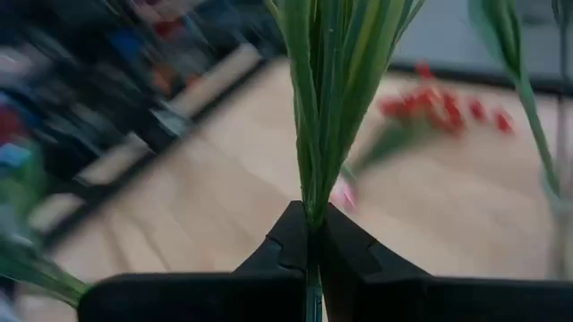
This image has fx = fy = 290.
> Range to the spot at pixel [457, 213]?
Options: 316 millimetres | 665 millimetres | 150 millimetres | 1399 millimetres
316 millimetres
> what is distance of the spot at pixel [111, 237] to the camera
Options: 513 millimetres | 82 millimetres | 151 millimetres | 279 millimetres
513 millimetres
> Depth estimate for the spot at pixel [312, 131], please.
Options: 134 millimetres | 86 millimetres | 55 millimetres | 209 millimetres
86 millimetres
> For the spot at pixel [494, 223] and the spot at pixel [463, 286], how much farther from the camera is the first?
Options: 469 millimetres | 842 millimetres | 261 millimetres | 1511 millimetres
261 millimetres
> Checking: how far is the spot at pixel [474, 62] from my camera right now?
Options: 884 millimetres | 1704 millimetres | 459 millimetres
459 millimetres
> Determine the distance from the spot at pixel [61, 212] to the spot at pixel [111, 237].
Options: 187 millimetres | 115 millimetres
187 millimetres
